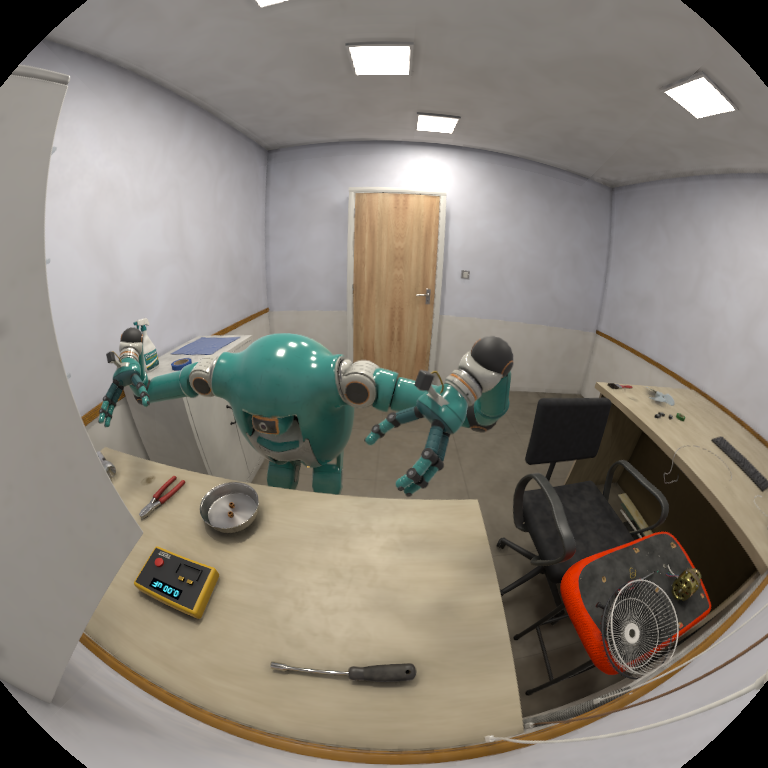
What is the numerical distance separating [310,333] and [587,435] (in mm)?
2682

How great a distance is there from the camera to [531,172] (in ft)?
7.08

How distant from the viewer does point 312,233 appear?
2.57m

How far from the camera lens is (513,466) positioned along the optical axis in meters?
1.99

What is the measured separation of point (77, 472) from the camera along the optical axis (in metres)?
0.09

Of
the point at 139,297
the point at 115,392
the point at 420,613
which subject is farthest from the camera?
the point at 139,297

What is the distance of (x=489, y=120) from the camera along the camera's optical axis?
1494 millimetres

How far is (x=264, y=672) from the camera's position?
0.907 feet

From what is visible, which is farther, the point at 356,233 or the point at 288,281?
the point at 288,281

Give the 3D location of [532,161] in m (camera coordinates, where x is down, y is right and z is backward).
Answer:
(-2.270, 1.515, -2.101)

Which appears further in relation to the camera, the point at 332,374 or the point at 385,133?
the point at 385,133

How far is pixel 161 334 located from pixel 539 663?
2572 mm

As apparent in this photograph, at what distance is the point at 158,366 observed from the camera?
120.2 centimetres

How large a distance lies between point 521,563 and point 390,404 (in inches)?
49.35

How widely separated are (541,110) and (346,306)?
2.50m

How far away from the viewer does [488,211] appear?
2.39m

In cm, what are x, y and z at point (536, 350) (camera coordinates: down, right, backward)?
(-37.5, 170.8, -295.8)

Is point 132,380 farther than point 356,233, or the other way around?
point 356,233

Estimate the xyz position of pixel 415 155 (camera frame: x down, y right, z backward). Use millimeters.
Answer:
(-2192, 302, -2198)

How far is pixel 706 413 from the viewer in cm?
103.8

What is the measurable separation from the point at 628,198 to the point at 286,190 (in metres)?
3.59

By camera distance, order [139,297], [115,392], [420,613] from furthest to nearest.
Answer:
[139,297]
[115,392]
[420,613]

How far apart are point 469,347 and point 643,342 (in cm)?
187.4
